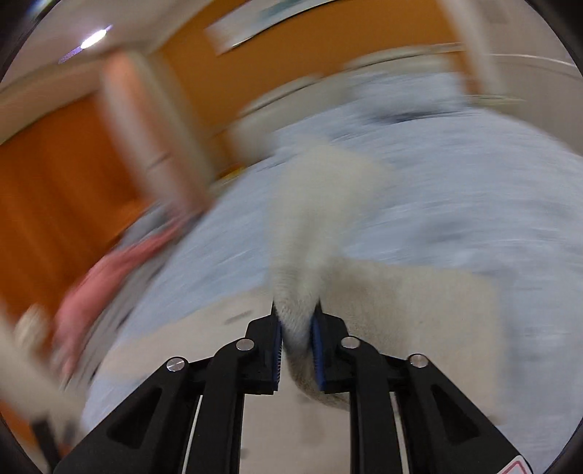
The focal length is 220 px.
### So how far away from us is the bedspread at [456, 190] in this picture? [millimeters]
402 millimeters.

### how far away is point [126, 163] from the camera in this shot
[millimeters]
1725 millimeters.

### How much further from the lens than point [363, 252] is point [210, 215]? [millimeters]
642 millimeters.

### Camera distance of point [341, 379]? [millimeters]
69 millimeters.

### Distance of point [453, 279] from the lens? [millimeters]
268 millimeters.

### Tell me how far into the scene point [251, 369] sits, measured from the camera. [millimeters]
74 millimeters.

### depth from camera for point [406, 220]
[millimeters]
412 millimeters.

